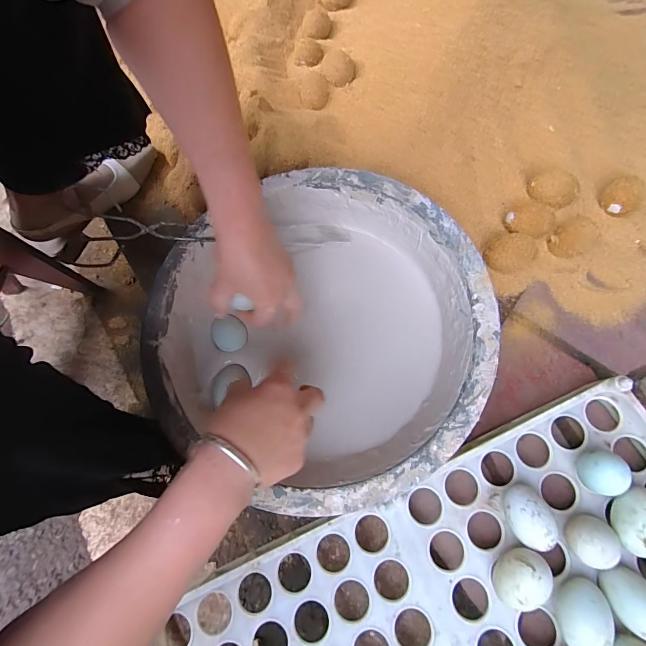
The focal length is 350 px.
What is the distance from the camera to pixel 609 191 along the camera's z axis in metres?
0.471

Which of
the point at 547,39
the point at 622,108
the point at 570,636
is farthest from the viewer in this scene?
the point at 622,108

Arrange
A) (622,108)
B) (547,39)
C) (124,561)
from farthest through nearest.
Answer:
(622,108) → (547,39) → (124,561)

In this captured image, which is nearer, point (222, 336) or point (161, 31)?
point (161, 31)

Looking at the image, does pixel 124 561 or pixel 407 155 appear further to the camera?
pixel 407 155

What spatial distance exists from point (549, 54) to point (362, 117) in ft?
0.872

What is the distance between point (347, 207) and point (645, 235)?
17.12 inches

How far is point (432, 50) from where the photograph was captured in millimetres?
460

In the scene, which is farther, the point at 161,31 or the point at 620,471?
the point at 620,471

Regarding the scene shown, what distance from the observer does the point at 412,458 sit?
0.336 metres

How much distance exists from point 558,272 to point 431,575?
415 millimetres

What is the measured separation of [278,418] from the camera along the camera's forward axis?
0.284 m

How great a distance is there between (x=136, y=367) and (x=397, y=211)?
1.661ft

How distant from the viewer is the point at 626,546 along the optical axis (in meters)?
0.341

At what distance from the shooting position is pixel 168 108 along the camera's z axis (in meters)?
0.264

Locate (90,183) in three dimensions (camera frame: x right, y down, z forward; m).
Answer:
(-0.369, -0.224, 0.552)

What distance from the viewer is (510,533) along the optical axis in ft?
1.212

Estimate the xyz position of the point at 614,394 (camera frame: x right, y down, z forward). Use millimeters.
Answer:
(337, 82, 396)

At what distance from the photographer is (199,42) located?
0.243 meters

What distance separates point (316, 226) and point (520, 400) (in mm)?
356

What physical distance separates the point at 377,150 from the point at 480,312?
0.282 metres

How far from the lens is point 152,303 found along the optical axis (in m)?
0.414

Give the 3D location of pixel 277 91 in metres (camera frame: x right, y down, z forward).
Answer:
(-0.074, -0.380, 0.552)
